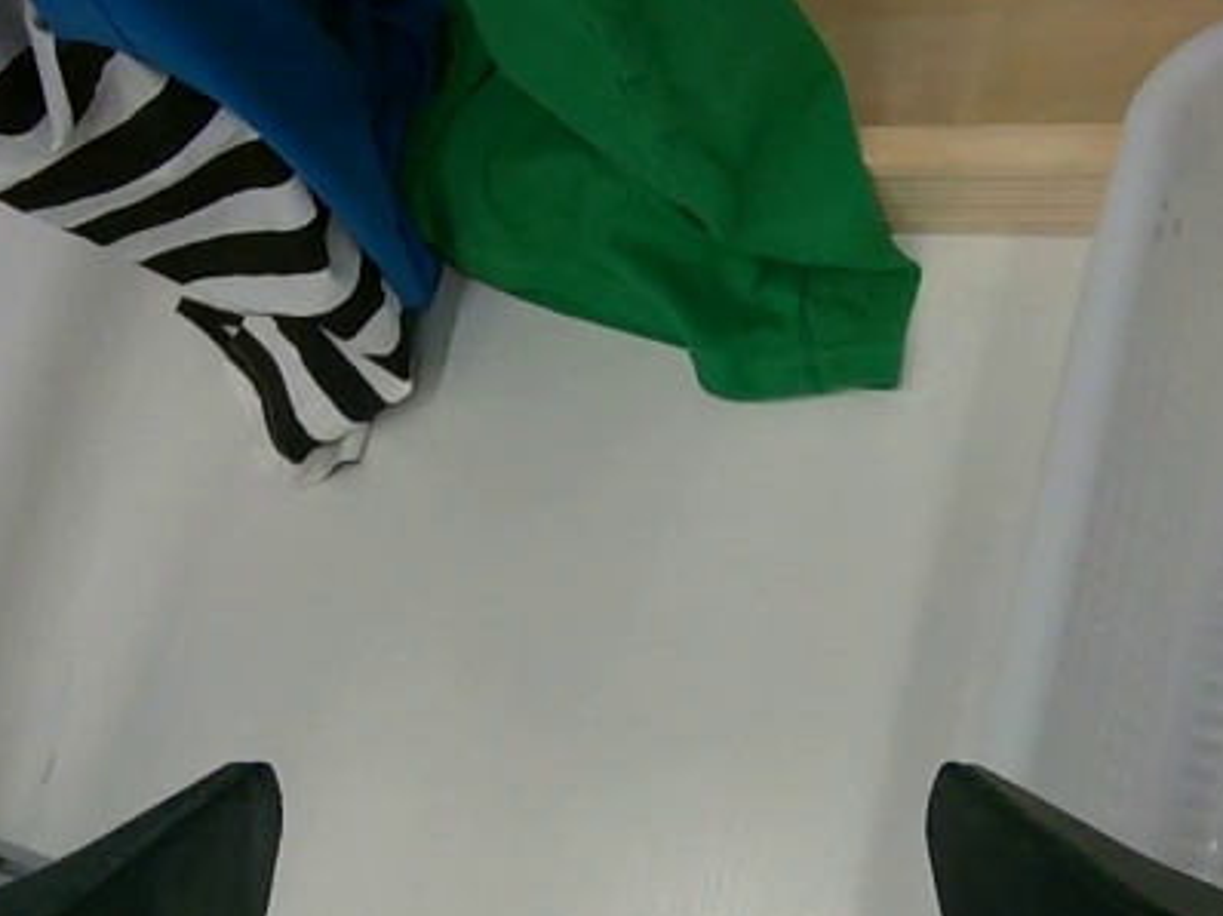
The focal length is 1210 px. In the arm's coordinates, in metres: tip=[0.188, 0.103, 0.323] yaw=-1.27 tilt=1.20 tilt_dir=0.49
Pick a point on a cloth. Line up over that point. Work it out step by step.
Cloth: pixel (634, 149)
Where the gripper would land: (1004, 907)
Gap right in the picture ≈ -0.089 m
Gap up in the picture ≈ 0.267 m
Picture right, in the arm's axes = (cos(yaw), sin(yaw)) = (cos(-1.27), sin(-1.27)) = (0.296, -0.955)
Picture up, in the arm's axes = (-sin(yaw), cos(yaw)) = (0.955, 0.296)
Move = gap right · picture right + gap up · picture up = -0.089 · (0.296, -0.955) + 0.267 · (0.955, 0.296) = (0.229, 0.164) m
New position = tip + move = (0.188, 0.103) + (0.229, 0.164) = (0.417, 0.267) m
Length of the move = √(0.229² + 0.164²) = 0.282 m
Already lined up (within 0.02 m)? 0.282 ≥ 0.02, so no
